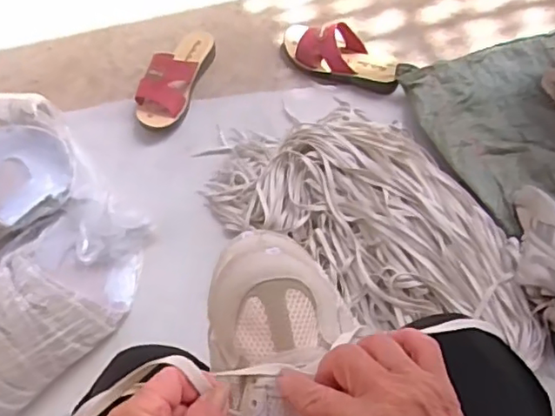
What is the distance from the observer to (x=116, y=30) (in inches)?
47.61

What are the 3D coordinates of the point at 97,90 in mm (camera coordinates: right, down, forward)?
(-343, -225, 1135)

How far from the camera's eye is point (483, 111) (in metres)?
1.045

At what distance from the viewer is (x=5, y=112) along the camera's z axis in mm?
872

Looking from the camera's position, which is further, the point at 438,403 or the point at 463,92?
the point at 463,92

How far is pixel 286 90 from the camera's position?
1.083 meters

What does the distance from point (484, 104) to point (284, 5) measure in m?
0.454

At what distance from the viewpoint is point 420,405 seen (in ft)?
1.054

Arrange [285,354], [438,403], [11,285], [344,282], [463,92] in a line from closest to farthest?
[438,403] → [285,354] → [11,285] → [344,282] → [463,92]

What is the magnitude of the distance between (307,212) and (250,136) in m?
0.224

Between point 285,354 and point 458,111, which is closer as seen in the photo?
point 285,354

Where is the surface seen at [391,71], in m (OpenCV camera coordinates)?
(0.199, -0.238, 1.041)

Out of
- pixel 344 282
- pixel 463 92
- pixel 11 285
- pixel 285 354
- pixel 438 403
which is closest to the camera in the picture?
pixel 438 403

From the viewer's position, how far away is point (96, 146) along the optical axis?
1027 mm

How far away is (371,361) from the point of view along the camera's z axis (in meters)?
0.337

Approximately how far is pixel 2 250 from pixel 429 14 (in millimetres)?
897

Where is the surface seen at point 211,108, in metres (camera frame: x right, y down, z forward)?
(-0.118, -0.180, 1.072)

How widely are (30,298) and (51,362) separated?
0.101 meters

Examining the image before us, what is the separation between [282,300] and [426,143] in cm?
67.3

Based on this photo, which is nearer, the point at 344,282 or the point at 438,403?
the point at 438,403

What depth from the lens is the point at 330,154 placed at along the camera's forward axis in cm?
89.7

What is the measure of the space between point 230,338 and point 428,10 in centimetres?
99.0

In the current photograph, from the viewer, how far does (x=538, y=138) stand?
101.7 centimetres
